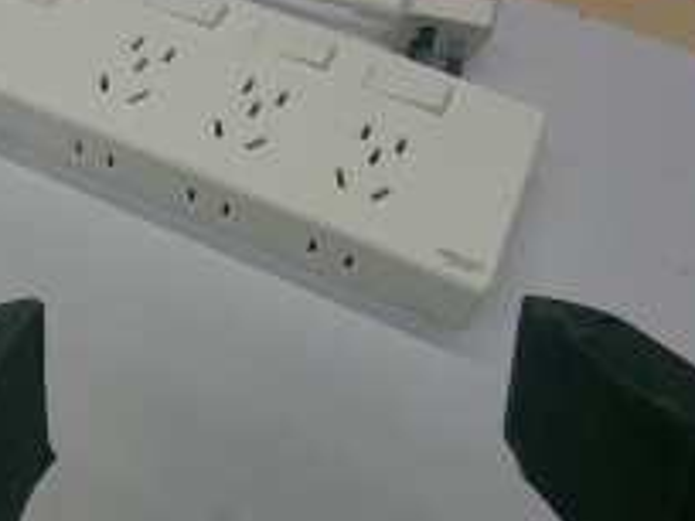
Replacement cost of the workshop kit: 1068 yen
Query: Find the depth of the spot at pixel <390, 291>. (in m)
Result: 0.245
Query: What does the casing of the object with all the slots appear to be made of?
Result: White plastic
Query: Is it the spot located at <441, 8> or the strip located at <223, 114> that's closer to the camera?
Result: strip
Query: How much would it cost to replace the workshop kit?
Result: 1068 yen
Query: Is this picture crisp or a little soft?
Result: A little soft and blurry
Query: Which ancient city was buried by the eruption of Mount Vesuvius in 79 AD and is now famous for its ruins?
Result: The Roman city of Pompeii was buried by that eruption.
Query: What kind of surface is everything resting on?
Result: A plain, pale, flat surface
